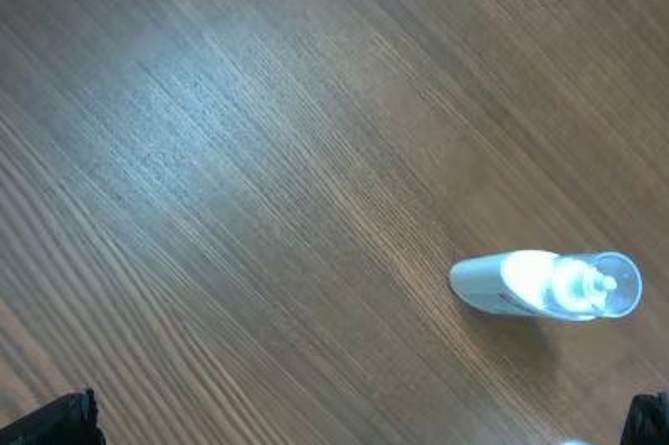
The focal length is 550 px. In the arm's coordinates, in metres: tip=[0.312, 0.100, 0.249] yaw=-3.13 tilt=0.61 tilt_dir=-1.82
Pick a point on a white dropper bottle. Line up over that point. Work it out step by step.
White dropper bottle: at (533, 281)
Where the gripper would land: (289, 333)
Error right in the picture ≈ 0.119 m
Error up in the picture ≈ 0.033 m
Picture right, in the arm's axes = (cos(yaw), sin(yaw)) = (cos(-3.13), sin(-3.13)) = (-1.000, -0.012)
Picture up, in the arm's axes = (-sin(yaw), cos(yaw)) = (0.012, -1.000)
Move = error right × picture right + error up × picture up = 0.119 × (-1.000, -0.012) + 0.033 × (0.012, -1.000) = (-0.119, -0.034) m
Target = tip + move = (0.312, 0.100) + (-0.119, -0.034) = (0.193, 0.066) m
Distance to move = √((-0.119)² + (-0.034)²) = 0.124 m
Already lined up (within 0.02 m)? 0.124 ≥ 0.02, so no
